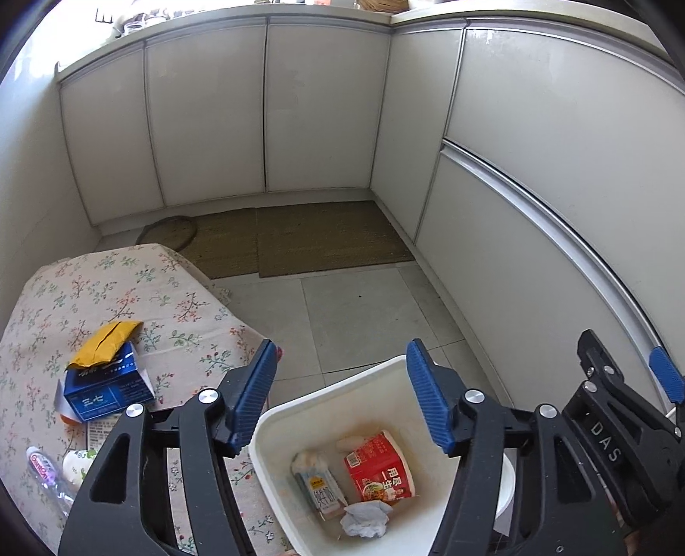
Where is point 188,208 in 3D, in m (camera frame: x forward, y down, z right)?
(0.861, -0.264, -0.583)

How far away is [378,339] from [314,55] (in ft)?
2.780

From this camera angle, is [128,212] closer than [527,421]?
No

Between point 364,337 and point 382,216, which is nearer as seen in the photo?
point 364,337

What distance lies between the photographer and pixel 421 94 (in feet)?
1.817

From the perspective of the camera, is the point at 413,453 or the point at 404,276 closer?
the point at 413,453

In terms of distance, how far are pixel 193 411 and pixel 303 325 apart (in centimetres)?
56.6

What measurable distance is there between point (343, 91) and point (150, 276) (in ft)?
2.534

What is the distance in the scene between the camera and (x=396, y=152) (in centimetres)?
75.3

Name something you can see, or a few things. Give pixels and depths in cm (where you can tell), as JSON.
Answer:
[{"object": "crumpled white wad", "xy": [365, 520]}, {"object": "crumpled yellow packet", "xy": [104, 344]}, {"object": "clear plastic bottle", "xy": [44, 472]}, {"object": "small pale carton", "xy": [319, 483], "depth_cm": 34.0}, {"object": "white bin", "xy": [300, 414], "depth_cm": 24.2}, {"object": "brown mat", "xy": [300, 237], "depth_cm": 86.0}]

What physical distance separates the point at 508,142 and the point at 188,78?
2.827 ft

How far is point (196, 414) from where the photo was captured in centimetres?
6.2

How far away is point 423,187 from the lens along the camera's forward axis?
653 millimetres

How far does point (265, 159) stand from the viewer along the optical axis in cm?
81.9

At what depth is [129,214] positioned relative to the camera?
76.8cm

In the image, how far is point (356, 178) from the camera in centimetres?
96.6

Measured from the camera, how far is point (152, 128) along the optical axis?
0.596m

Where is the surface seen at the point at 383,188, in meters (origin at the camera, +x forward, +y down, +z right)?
(0.891, -0.316, 0.144)
